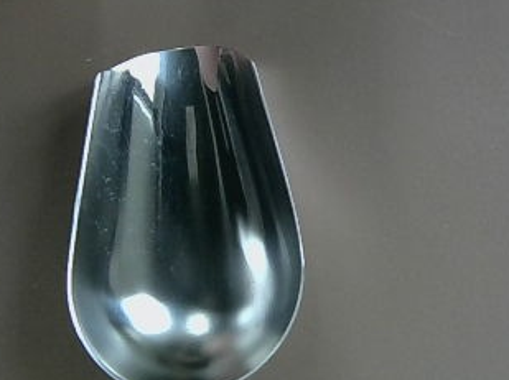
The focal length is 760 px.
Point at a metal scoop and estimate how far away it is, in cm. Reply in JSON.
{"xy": [183, 249], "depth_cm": 32.7}
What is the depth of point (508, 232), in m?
0.332
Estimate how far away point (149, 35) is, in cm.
34.4
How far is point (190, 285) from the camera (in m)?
0.327
